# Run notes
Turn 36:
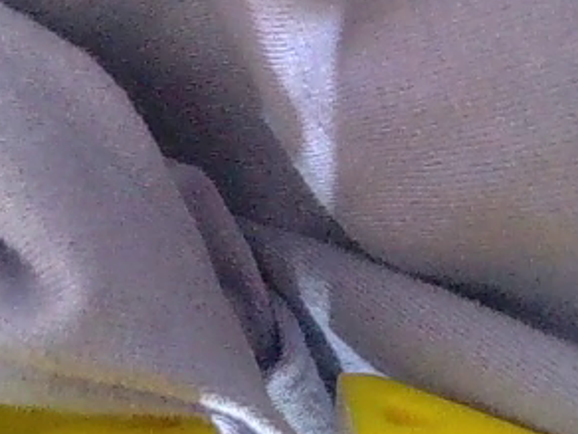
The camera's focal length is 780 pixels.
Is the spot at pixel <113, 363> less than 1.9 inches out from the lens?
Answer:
nope
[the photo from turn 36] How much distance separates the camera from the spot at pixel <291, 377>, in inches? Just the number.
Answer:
3.6
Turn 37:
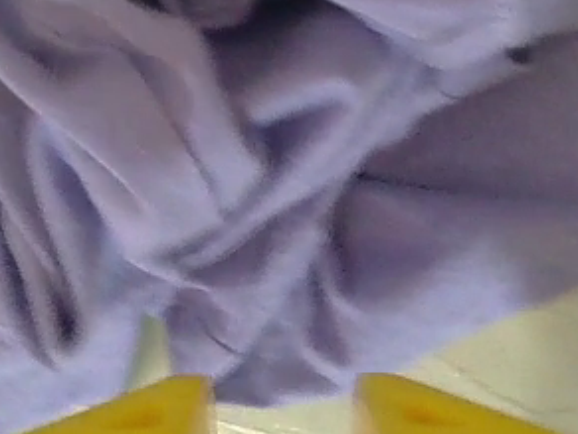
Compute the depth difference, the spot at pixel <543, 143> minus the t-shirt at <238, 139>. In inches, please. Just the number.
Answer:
2.7
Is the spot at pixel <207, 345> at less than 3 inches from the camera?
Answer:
nope
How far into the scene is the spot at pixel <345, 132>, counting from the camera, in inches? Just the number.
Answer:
5.3
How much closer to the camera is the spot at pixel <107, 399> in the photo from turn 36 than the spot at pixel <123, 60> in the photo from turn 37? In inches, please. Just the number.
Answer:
1.6
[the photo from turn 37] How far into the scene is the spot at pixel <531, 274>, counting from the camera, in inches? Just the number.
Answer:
7.4
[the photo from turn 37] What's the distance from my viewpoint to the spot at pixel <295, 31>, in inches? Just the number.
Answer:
5.2
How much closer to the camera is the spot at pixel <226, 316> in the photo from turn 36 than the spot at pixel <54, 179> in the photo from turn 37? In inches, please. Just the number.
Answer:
2.2
